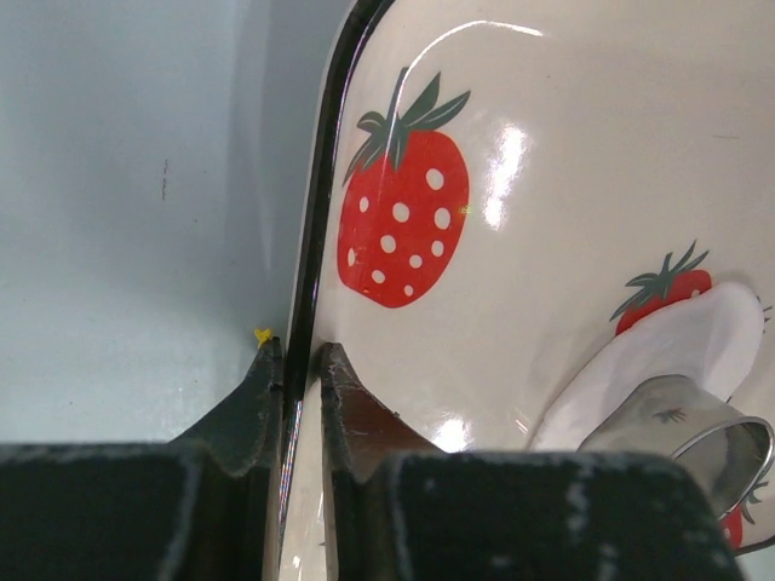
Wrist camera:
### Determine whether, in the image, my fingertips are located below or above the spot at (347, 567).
above

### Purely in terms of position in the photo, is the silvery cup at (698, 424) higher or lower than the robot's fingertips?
lower

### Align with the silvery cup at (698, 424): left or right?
right

